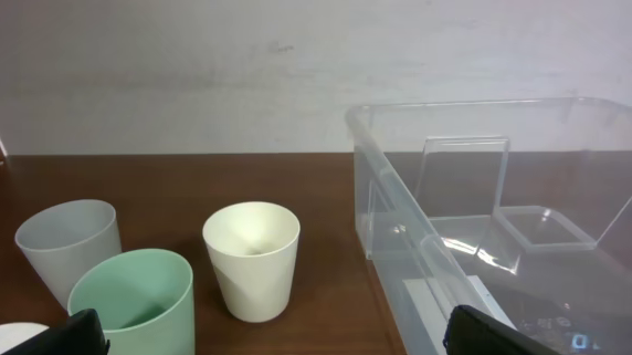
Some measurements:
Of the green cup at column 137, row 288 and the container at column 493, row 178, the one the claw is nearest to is the green cup.
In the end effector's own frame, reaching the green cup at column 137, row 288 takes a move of 4.3 inches to the left, 4.4 inches down and 5.8 inches forward.
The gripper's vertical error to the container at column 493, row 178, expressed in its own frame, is 3.5 inches down.
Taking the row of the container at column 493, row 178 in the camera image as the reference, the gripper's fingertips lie below it.
